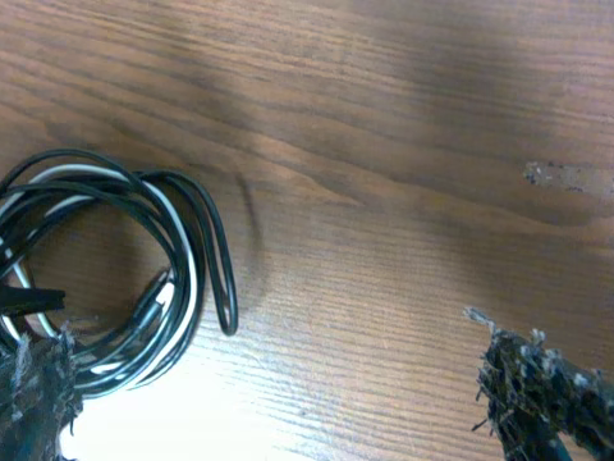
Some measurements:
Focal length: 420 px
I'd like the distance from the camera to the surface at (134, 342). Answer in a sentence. The surface at (134, 342) sits about 231 millimetres away.
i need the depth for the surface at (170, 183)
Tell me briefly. Looks like 251 millimetres.
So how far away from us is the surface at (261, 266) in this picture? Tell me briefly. Maybe 252 millimetres.
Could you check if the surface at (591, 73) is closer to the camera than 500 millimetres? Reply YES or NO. YES
